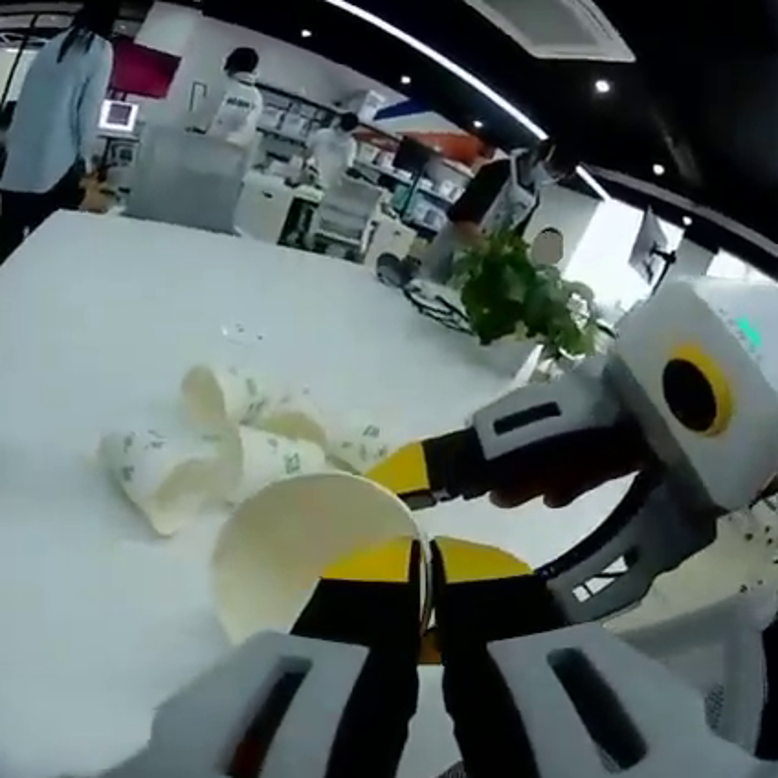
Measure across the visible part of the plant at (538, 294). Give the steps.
Actual size ≈ 30.6 cm
Opposite edges: (461, 294), (588, 294)
Size in pixels = 588 − 461 = 127 px
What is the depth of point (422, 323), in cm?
101.3
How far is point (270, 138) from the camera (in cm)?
392.4
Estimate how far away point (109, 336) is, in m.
0.402
